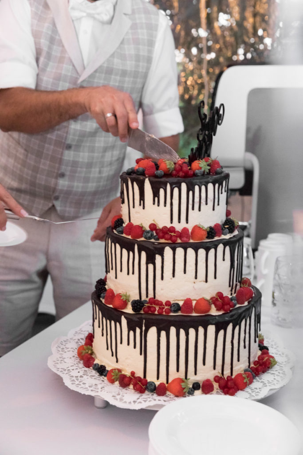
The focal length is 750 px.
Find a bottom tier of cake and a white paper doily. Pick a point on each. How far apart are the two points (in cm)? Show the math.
Bottom tier of cake: at (176, 342), depth: about 118.5 cm
White paper doily: at (151, 401), depth: about 114.1 cm
Offset across the image: about 9.2 cm
Depth offset = 118.5 - 114.1 = 4.4 cm
Straight-line distance = sqrt(offset across the image^2 + depth offset^2) = sqrt(9.2^2 + 4.4^2) = 10.2 cm
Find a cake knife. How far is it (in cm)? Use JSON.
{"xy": [151, 145], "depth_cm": 137.5}
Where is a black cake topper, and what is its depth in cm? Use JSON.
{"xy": [206, 131], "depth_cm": 125.9}
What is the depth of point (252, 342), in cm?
126.2
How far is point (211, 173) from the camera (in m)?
1.24
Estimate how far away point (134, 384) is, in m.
1.19
